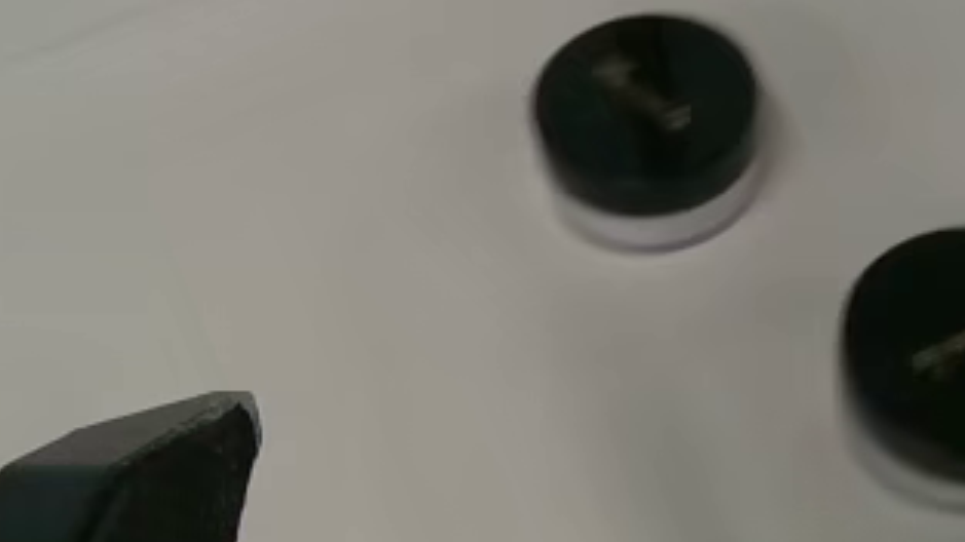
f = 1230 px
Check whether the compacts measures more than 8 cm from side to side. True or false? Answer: false
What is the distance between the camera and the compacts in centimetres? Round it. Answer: 27
